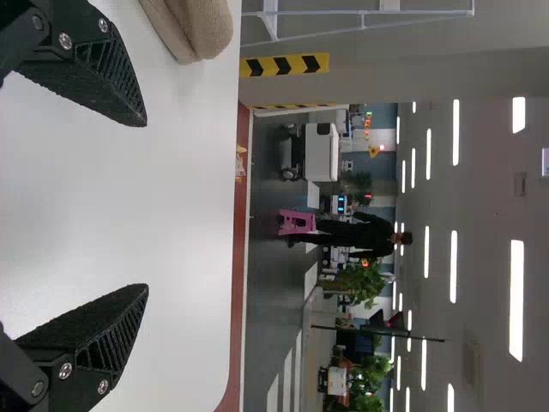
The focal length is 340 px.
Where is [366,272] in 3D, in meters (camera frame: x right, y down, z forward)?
(2.308, 1.797, 8.839)

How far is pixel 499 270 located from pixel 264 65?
376.0cm

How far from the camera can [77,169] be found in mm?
255

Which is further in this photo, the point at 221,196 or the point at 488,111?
the point at 488,111

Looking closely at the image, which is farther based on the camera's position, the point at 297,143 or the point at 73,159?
the point at 297,143

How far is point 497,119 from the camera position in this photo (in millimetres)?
4178

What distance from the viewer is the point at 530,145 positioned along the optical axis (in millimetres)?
3371

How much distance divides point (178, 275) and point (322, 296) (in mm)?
8549

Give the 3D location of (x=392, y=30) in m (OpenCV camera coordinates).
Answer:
(0.689, -1.052, 2.027)

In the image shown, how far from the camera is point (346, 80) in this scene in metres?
2.338

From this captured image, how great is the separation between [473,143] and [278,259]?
3472 millimetres

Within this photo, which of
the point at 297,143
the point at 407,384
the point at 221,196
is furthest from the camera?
the point at 407,384

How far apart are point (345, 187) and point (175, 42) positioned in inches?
344.08

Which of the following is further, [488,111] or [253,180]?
[488,111]

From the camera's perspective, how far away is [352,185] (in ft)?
28.868

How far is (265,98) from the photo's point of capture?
9.068 feet

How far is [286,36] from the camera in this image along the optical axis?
2201 mm

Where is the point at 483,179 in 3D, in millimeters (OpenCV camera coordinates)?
(2840, -336, 4651)

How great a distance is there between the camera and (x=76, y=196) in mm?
254

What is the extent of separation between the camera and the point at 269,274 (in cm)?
401.1

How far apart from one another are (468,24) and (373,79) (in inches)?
24.13

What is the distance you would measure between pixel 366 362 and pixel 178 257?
1109.4 centimetres

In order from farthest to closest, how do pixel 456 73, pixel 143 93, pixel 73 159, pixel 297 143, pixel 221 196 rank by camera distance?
pixel 297 143 → pixel 456 73 → pixel 221 196 → pixel 143 93 → pixel 73 159
